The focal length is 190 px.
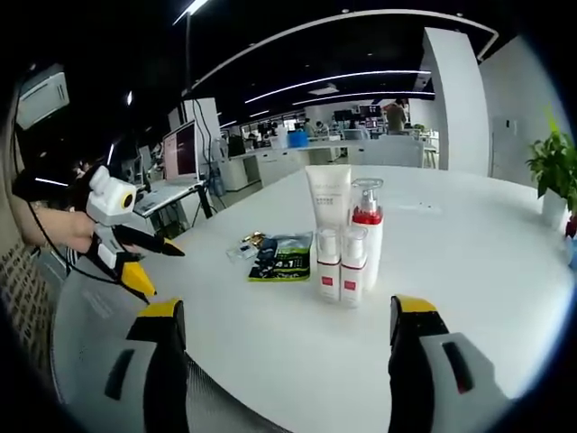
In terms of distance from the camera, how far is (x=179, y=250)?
30.2 centimetres

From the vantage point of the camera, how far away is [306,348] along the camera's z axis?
7.53 inches

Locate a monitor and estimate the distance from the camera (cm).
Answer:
(180, 152), 65.4 cm

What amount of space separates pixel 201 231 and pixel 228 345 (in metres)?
0.435

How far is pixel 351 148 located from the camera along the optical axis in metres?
2.229

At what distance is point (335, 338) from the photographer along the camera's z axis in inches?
7.76

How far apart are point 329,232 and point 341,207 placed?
0.042m

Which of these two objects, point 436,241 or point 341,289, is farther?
point 436,241

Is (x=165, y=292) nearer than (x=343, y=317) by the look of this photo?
No

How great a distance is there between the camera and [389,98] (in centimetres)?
397.2

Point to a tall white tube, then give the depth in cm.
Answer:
[329, 200], 24.1 cm

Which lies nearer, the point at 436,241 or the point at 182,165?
the point at 436,241

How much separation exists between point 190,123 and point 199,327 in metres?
0.662

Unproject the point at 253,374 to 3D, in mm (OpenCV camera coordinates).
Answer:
(-40, 189, 163)

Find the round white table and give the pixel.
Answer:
[469, 271]

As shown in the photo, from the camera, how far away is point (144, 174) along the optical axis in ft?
3.737

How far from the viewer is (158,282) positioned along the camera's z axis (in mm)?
347

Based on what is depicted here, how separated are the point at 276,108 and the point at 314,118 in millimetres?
1144

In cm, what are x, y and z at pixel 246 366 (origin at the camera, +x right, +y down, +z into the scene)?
(-5.0, 18.6, 17.5)

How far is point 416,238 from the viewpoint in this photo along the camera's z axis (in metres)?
0.341

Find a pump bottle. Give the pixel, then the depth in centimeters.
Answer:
(367, 216), 21.4 centimeters
